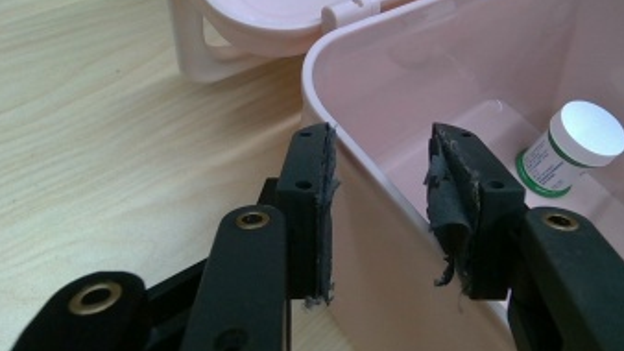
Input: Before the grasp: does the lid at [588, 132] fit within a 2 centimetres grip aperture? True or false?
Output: False
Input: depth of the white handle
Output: 21.6 centimetres
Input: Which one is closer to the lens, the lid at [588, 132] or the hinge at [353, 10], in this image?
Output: The hinge
